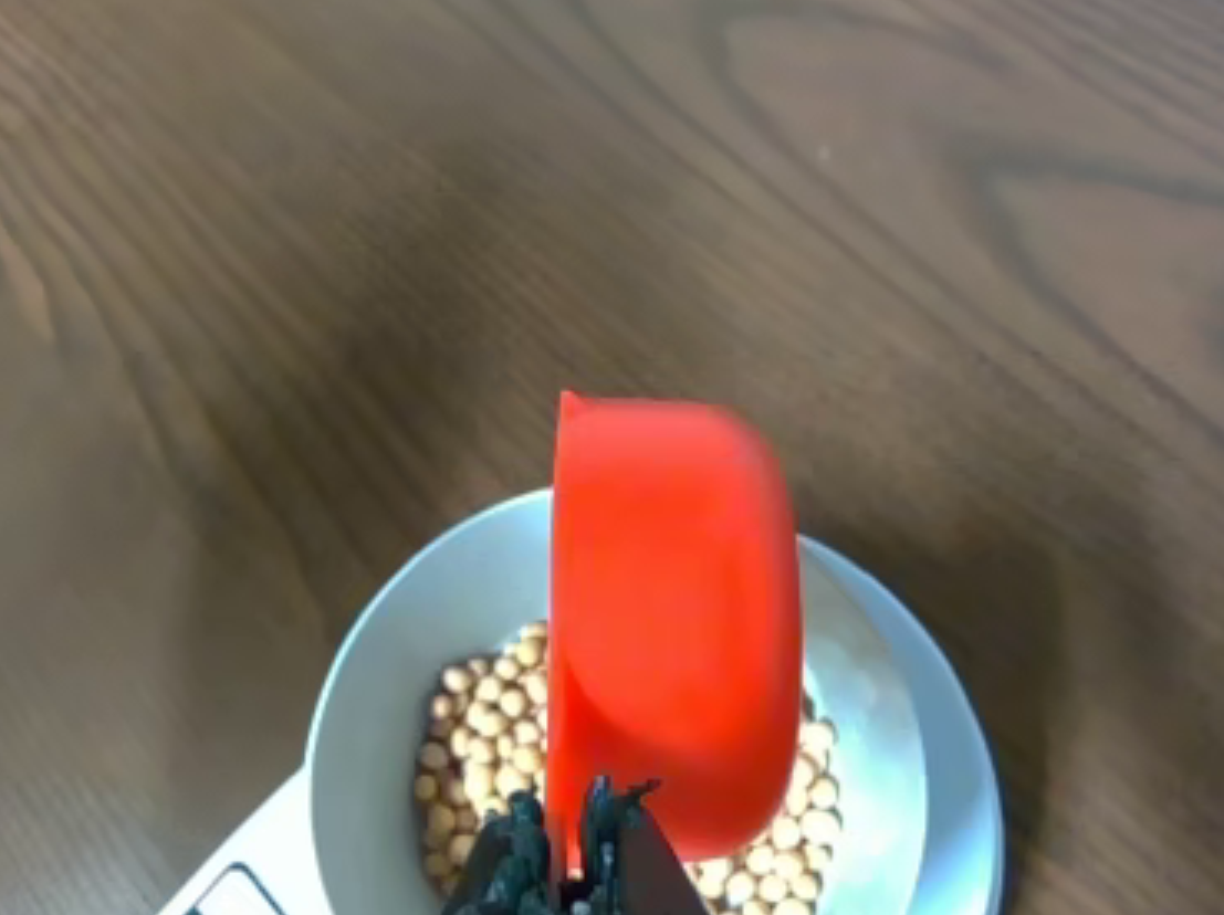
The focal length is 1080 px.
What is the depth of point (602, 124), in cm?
37.9
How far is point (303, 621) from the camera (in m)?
0.326
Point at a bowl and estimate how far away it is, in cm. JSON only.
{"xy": [462, 595], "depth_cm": 24.3}
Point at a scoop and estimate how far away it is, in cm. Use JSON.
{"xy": [675, 535], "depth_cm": 12.9}
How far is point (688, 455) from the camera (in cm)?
13.8
